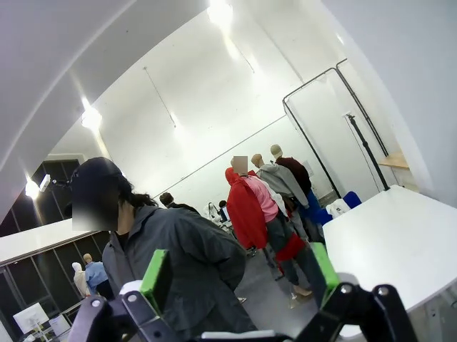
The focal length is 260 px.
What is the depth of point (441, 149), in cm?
96.7
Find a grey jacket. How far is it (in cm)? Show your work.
Position in the image: (278, 176)
Opposite edges: (263, 164), (308, 204)
Apparent size = √((308 − 263)² + (204 − 164)²) = 60 px
Actual size ≈ 81.0 cm
Depth = focal length × actual size ÷ apparent size = 260 × 81.0 ÷ 60 = 351.0 cm
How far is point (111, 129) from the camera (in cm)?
691.0
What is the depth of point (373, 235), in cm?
103.9
